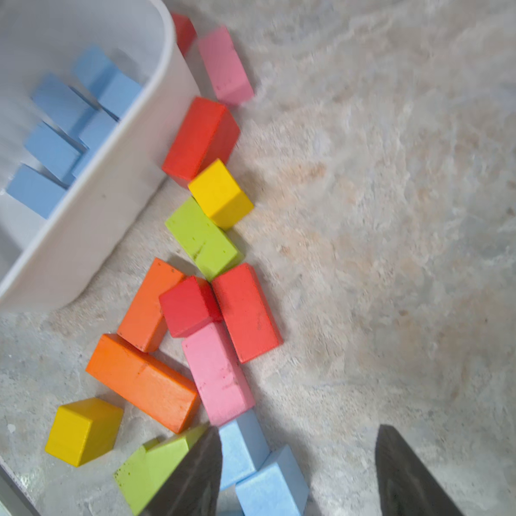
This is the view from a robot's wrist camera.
I need the yellow cube located at [88, 420] at the green brick located at [203, 241]. Do I move it left or right in the picture?
A) right
B) left
Answer:
A) right
To get to the blue block located at [246, 450] in this view, which way must the yellow cube located at [88, 420] slide, left or right?
A) right
B) left
Answer:
A) right
Moving the blue block located at [246, 450] toward the green brick located at [203, 241]: up or down, as seen in the picture?
A) down
B) up
Answer:
B) up
